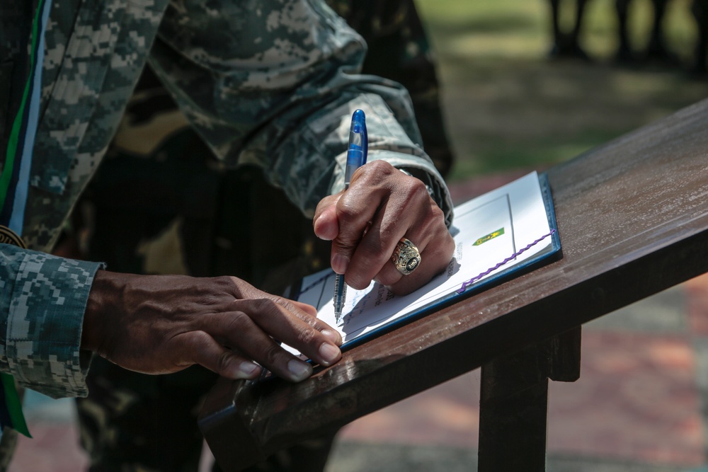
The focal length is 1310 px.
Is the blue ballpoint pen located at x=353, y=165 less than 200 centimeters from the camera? Yes
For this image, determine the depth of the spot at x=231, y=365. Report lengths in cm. Around 75.3 centimeters
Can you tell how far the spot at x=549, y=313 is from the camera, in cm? Around 71.2 centimeters
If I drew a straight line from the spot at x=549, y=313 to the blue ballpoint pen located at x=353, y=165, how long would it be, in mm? Around 200 millimeters
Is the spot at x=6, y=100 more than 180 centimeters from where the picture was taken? No
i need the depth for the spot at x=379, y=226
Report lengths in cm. Around 81.0 centimeters
